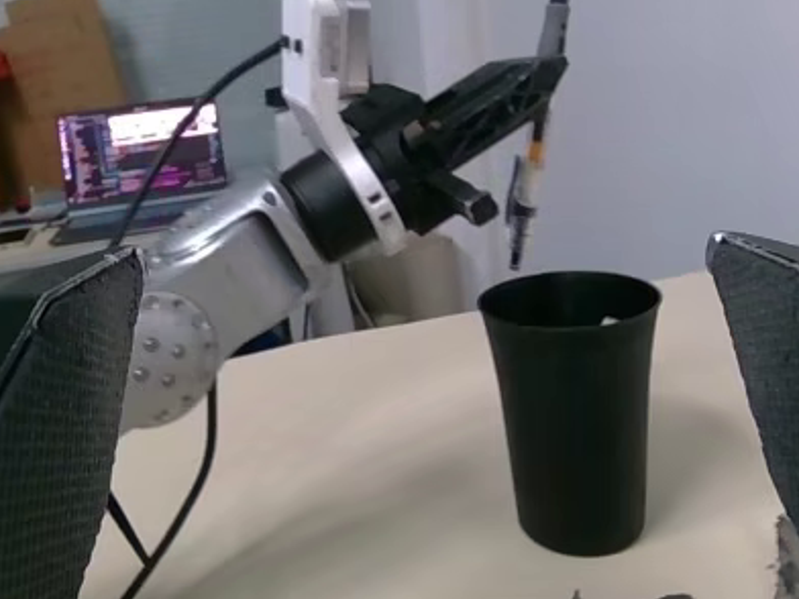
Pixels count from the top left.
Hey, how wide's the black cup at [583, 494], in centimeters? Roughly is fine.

around 6 centimeters

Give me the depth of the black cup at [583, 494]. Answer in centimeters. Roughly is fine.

around 36 centimeters

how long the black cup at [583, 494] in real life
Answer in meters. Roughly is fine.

around 0.13 meters

